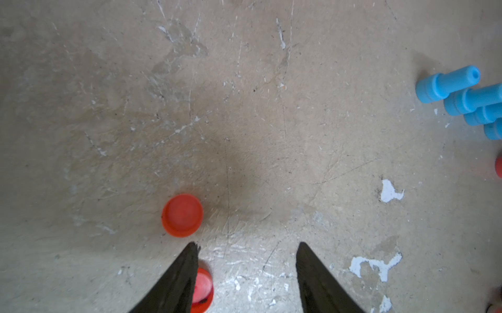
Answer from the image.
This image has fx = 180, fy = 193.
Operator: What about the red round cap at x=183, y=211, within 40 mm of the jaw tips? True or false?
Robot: False
